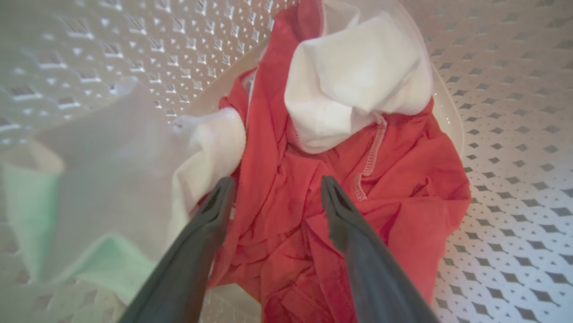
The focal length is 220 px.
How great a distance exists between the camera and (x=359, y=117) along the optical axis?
112 mm

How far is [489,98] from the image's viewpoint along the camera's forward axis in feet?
0.486

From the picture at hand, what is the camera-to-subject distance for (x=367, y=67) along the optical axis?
106 millimetres

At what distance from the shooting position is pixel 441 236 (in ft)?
0.392

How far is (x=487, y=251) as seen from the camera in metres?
0.132

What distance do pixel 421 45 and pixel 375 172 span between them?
8.7 centimetres

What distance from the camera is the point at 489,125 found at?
0.513 ft

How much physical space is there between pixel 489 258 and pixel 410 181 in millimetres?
64

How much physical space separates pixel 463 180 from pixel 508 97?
0.210 feet

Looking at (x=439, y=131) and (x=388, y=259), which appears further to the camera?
(x=439, y=131)

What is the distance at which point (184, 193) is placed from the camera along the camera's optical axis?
9.8 centimetres

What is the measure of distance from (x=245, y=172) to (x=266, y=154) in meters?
0.016

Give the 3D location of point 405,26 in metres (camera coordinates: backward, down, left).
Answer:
(-0.130, -0.077, -0.073)

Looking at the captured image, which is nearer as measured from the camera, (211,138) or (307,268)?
(211,138)

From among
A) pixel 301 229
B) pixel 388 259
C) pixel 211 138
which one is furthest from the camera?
pixel 301 229

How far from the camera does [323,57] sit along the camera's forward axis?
0.106 metres

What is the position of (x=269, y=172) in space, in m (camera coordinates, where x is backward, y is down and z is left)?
(-0.130, 0.011, 0.009)

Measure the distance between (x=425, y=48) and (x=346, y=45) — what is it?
7.5 centimetres

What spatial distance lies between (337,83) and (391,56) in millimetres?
34

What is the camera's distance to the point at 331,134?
109 mm

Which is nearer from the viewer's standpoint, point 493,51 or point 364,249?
point 364,249

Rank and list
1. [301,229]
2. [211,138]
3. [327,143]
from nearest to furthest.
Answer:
[211,138]
[327,143]
[301,229]

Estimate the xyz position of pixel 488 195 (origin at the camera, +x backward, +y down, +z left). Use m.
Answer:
(-0.154, 0.030, -0.148)
